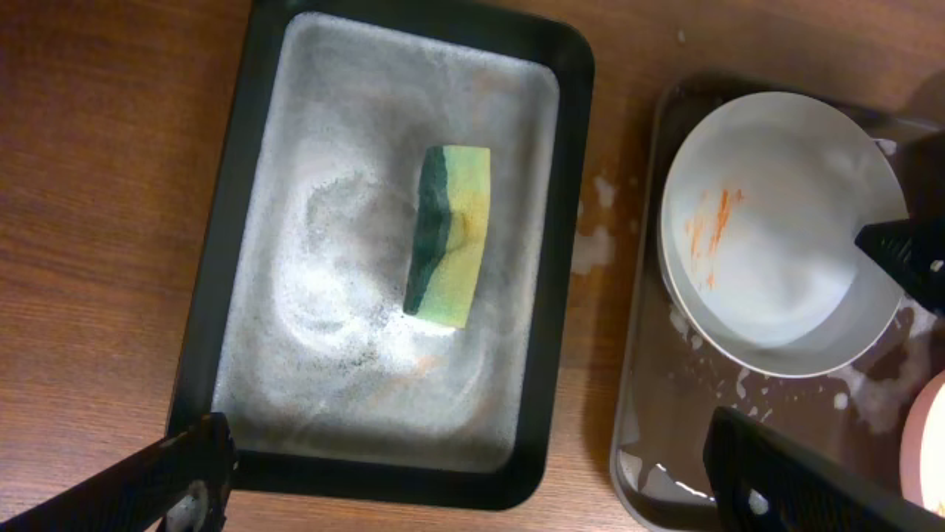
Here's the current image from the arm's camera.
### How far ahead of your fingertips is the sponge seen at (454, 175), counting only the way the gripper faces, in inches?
6.6 in

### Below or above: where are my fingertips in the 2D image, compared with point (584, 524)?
above

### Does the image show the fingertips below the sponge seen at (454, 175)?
yes

